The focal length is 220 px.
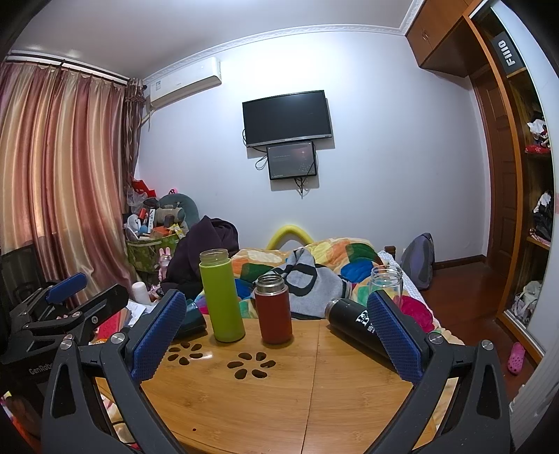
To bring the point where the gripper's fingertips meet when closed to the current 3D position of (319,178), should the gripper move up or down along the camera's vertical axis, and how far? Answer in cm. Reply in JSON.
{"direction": "up", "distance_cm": 49.4}

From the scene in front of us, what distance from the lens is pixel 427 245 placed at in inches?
57.64

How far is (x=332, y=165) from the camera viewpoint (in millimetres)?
1736

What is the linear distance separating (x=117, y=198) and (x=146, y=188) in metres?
0.349

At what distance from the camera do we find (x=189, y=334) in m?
0.393

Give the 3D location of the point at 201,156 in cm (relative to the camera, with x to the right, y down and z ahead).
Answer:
(-71.6, -73.6, 193.2)

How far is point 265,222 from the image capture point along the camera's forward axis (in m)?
1.962

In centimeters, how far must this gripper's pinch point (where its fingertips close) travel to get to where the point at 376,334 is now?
24.7

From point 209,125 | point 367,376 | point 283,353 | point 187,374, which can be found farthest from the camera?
point 209,125

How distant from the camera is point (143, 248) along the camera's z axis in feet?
5.577

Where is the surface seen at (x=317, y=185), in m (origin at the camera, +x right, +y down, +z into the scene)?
(0.365, -0.399, 1.799)

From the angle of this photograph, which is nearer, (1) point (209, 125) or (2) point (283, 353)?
(2) point (283, 353)

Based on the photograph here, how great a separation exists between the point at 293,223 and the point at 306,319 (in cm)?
142.4

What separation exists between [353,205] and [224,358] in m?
1.699

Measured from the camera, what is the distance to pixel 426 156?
60.32 inches

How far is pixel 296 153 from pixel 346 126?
505 millimetres

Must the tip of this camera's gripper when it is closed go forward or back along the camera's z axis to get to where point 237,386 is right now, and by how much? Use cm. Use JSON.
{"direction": "forward", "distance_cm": 12.8}

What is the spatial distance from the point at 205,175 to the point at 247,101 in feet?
2.694

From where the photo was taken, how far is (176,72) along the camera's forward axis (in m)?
1.636

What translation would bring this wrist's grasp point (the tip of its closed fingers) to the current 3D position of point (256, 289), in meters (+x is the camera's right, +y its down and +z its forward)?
(-0.034, 0.067, 0.247)

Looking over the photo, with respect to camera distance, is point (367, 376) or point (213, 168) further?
point (213, 168)

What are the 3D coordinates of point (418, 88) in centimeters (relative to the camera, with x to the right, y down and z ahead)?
(138.0, -138.1, 137.8)

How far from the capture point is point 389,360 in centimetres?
26.5

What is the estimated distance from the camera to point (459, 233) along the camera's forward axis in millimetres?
1593

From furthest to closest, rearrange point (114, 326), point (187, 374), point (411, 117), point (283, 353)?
point (411, 117) > point (114, 326) > point (283, 353) > point (187, 374)

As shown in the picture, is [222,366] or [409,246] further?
[409,246]

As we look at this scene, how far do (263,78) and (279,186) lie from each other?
1.071 meters
